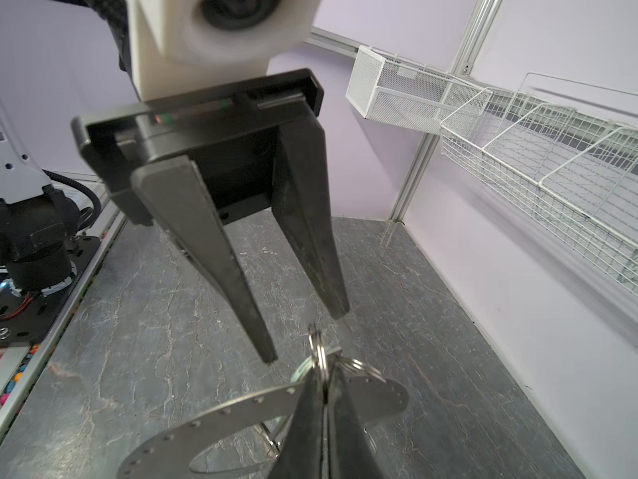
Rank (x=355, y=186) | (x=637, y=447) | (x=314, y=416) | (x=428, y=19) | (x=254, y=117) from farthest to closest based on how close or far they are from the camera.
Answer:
(x=355, y=186) → (x=428, y=19) → (x=637, y=447) → (x=254, y=117) → (x=314, y=416)

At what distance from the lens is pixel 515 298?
20.43 inches

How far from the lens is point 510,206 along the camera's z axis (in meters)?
0.546

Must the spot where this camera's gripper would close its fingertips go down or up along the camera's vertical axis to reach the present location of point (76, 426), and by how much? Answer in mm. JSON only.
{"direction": "down", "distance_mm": 141}

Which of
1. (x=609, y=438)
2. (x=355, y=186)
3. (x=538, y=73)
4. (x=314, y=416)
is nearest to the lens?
(x=314, y=416)

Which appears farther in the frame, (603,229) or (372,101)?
(372,101)

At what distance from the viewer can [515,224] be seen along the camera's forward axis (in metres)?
0.533

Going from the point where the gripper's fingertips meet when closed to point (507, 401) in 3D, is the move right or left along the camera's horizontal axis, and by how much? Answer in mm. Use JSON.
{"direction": "right", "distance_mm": 311}

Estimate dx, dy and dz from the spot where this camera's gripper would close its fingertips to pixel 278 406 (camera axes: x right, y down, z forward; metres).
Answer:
(-0.016, 0.008, 0.002)

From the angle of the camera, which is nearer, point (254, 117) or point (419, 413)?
point (254, 117)

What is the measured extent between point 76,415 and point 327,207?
38.2 cm

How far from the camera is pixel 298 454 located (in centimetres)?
6.5

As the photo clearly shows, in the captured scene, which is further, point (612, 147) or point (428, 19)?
point (428, 19)

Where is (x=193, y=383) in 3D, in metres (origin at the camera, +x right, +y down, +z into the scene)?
(-0.165, 0.176, 0.358)

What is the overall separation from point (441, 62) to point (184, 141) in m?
0.766

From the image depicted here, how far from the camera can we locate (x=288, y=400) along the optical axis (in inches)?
3.84

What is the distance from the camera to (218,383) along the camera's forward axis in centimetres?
36.5

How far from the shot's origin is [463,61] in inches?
25.46

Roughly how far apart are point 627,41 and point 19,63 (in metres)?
1.033

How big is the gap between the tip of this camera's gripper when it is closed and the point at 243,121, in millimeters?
97

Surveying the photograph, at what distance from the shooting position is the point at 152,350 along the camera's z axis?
37.7 centimetres

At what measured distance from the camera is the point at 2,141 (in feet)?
0.945

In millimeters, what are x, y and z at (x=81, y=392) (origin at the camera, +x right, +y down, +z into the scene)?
(-280, 168, 322)

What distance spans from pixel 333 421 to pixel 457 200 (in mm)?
701

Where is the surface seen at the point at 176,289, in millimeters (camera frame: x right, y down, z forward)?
(-244, 78, 462)

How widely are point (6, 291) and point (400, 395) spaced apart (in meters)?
0.527

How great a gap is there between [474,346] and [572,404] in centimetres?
14.7
